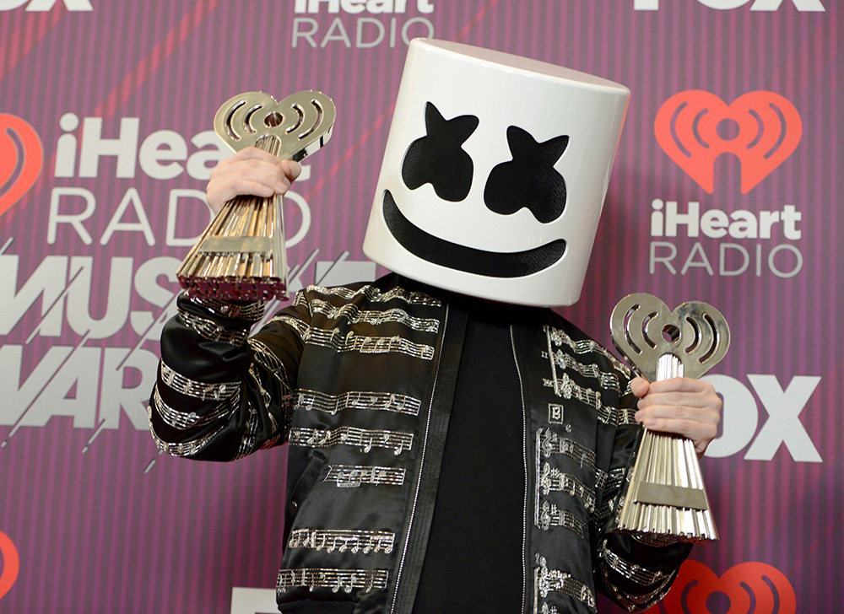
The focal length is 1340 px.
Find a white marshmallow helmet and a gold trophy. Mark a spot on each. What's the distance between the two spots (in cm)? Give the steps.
White marshmallow helmet: at (495, 173), depth ≈ 201.2 cm
Gold trophy: at (659, 452), depth ≈ 194.1 cm
Offset across the image ≈ 47.5 cm
Depth offset = 201.2 - 194.1 = 7.1 cm
Total distance = √(offset across the image² + depth offset²) = √(47.5² + 7.1²) = 48.0 cm
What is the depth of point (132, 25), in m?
2.613
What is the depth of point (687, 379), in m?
1.954
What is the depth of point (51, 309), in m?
2.526
